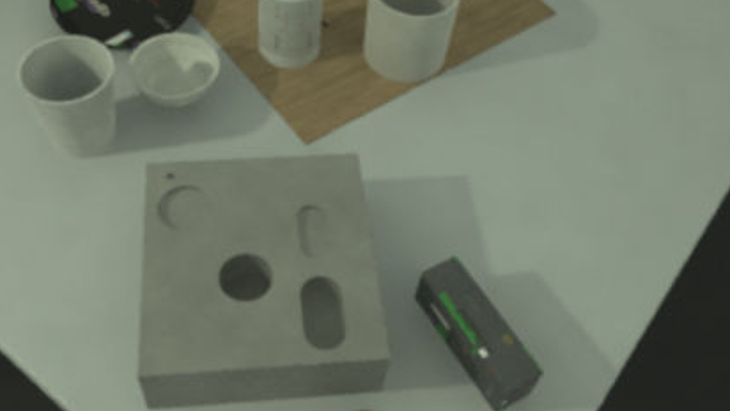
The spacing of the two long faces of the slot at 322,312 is 0.031 m.
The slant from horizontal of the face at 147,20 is 0 degrees.
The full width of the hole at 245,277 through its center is 0.041 m.
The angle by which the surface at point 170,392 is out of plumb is 0 degrees.
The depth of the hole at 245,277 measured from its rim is 0.032 m.
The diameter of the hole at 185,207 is 0.044 m.
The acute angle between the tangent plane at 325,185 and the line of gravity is 90 degrees.
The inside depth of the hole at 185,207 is 0.005 m.
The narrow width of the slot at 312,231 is 0.023 m.
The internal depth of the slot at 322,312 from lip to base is 0.022 m.
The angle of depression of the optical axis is 55 degrees.
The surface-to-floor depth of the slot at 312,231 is 0.005 m.
